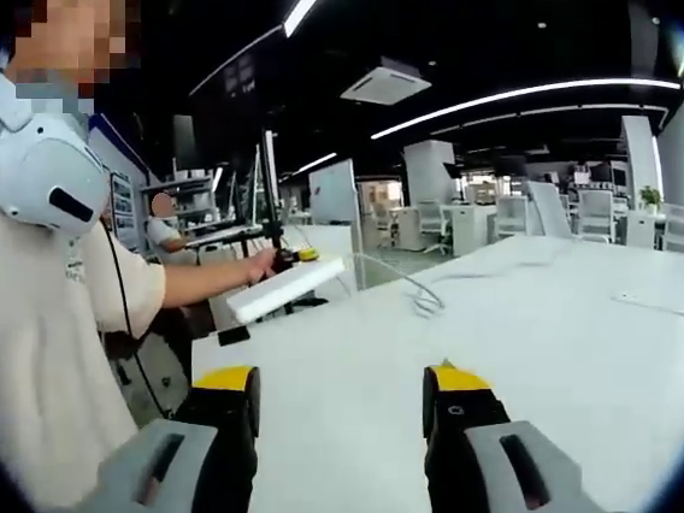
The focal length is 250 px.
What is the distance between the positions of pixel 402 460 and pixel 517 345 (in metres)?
0.200

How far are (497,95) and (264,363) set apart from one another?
460.4 centimetres

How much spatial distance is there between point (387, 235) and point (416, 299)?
472.1cm

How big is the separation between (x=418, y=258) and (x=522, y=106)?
3766mm

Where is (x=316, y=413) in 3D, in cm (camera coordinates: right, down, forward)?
(-2.3, 14.1, 19.5)

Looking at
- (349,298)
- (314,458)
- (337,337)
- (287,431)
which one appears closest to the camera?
(314,458)

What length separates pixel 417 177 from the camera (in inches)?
222.39

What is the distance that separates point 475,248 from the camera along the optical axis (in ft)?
10.497

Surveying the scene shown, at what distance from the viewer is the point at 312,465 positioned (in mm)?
138

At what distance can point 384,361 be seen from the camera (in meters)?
0.266

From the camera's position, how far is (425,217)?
374.8cm

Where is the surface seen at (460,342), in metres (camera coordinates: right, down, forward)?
(0.147, 0.107, 0.277)

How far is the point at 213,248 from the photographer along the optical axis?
1.508 m

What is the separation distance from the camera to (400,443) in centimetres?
15.1

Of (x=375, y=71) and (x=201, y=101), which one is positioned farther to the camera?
(x=375, y=71)

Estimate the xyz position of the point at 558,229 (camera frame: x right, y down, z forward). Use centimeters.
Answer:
(118.0, -14.5, 100.6)

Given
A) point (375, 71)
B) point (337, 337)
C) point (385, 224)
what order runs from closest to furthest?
point (337, 337) → point (375, 71) → point (385, 224)

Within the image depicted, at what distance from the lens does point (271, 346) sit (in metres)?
0.322

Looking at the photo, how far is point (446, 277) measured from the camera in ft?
1.722

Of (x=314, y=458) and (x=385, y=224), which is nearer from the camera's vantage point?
(x=314, y=458)

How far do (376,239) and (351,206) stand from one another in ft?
9.792

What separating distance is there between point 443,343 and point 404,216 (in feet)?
13.523

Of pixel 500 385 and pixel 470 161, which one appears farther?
pixel 470 161
